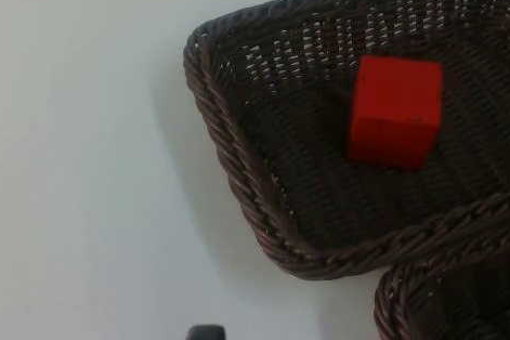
Input: For my lab report, what is the width of the red cube in inches? Roughly is fine.
Output: 2
